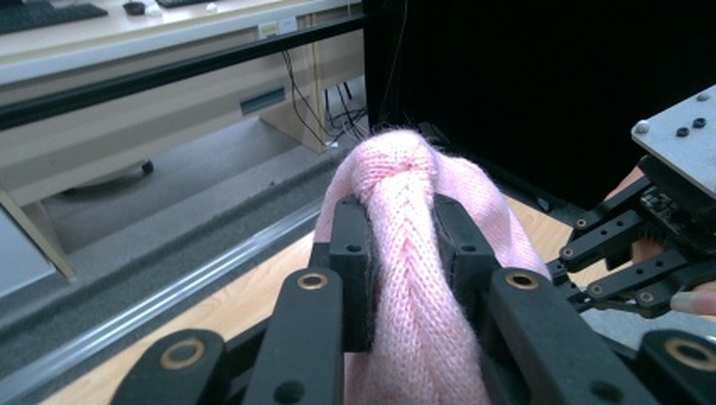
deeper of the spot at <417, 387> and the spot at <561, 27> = spot at <561, 27>
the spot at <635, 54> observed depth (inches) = 40.4
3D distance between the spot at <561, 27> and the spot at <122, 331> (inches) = 65.5
